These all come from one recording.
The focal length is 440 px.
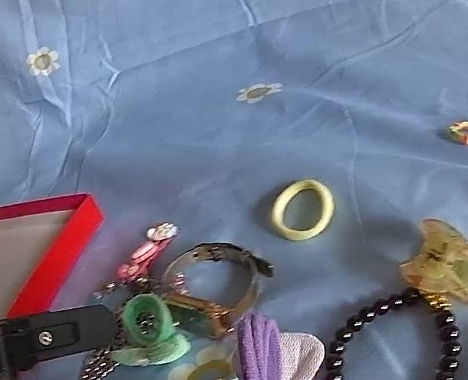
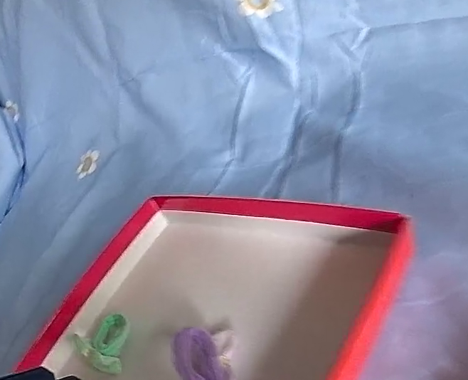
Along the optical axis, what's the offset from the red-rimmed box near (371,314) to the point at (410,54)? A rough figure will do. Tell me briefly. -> 191 mm.
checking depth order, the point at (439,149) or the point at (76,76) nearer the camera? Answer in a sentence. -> The point at (439,149) is in front.
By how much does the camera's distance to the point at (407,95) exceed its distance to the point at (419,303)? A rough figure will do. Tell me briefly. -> 147 mm.
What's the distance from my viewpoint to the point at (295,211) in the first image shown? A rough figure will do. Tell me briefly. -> Roughly 262 mm.
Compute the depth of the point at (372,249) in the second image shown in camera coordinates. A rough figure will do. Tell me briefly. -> Roughly 236 mm.
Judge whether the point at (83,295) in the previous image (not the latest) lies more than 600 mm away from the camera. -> No.
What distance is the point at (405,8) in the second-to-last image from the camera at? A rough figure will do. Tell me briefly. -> Roughly 418 mm.
